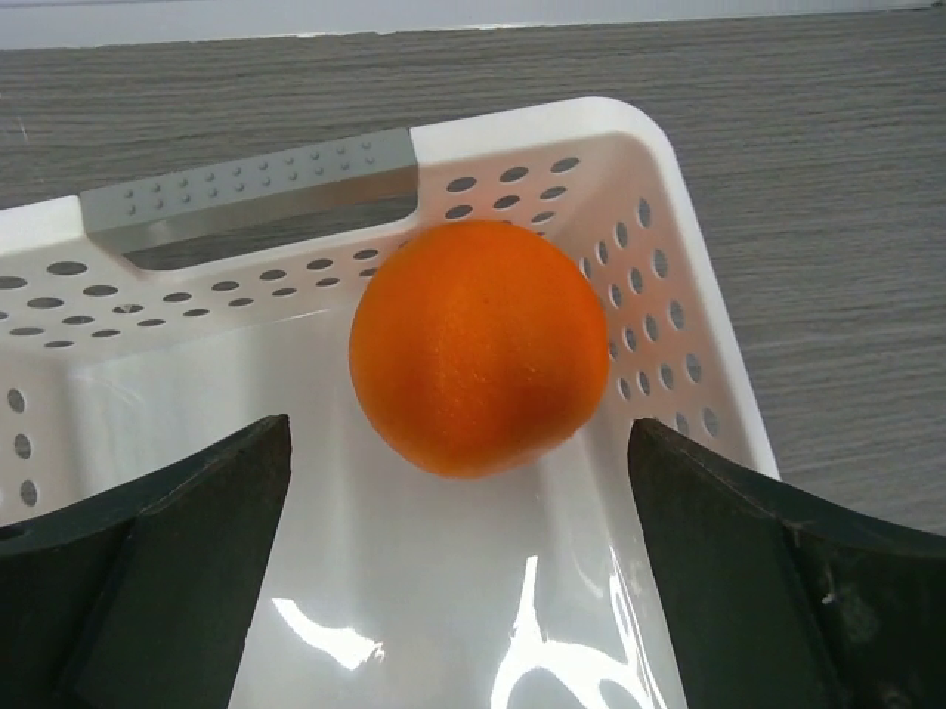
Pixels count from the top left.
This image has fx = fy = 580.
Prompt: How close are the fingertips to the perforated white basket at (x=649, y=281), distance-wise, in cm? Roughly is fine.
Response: Approx. 7 centimetres.

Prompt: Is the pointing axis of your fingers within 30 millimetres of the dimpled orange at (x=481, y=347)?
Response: Yes.

